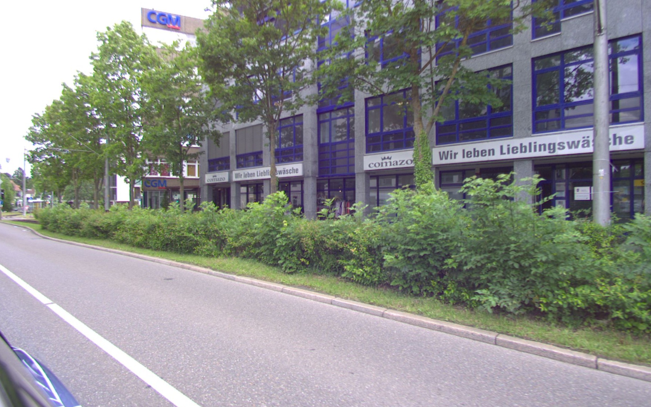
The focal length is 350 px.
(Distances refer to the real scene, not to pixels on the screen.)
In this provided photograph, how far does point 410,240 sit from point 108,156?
29.8m

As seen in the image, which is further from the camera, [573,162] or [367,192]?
[367,192]

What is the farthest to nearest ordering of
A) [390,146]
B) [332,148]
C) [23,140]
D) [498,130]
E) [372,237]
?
[23,140], [332,148], [390,146], [498,130], [372,237]

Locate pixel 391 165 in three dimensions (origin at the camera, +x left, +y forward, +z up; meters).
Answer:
(-3.13, 16.70, 1.74)

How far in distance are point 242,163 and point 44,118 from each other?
85.3ft

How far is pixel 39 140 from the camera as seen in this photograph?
39855 mm

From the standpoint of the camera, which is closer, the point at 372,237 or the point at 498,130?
the point at 372,237

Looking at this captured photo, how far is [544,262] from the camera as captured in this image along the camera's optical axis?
4260 mm

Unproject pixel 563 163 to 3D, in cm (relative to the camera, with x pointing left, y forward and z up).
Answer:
(-985, 1464, 163)

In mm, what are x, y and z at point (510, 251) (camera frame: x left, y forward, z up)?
(-2380, 4568, -609)

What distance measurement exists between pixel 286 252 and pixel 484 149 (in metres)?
10.1

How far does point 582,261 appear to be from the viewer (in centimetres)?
422

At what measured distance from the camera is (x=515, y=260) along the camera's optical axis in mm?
4497

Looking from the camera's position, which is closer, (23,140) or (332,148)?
(332,148)

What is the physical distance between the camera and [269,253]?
7.85m

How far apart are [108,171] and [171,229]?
23919mm

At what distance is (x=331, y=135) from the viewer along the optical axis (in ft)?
66.5

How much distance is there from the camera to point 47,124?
3583 centimetres

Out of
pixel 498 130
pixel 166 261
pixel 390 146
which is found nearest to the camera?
pixel 166 261

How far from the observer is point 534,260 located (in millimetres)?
4427

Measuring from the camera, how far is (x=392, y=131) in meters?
17.0

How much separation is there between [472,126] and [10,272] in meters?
15.6

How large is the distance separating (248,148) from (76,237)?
11349 mm
